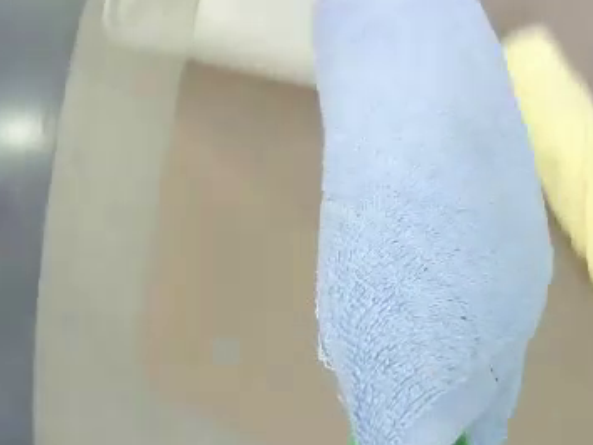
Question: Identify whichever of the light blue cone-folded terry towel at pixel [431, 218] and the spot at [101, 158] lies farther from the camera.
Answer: the spot at [101, 158]

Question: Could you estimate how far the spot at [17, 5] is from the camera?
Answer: 199.8 centimeters

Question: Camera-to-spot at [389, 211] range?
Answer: 14.2 centimeters

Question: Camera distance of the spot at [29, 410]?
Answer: 221.9 centimeters

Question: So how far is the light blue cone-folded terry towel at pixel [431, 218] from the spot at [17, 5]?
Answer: 229.2 centimeters

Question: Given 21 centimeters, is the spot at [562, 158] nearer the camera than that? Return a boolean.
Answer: false

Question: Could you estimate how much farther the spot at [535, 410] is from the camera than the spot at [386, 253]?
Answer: 42.8 centimeters

